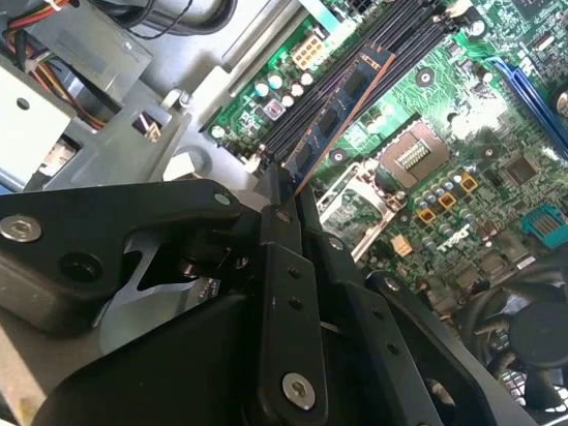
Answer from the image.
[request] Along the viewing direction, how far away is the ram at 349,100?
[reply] 13.8 cm.
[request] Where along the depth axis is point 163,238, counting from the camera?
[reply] 9.6 cm.
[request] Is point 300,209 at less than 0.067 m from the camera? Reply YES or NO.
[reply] NO.
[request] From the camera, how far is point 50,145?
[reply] 12.4 cm.
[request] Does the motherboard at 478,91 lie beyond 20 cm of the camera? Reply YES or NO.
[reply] YES.
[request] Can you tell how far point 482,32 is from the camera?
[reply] 24.8 cm.
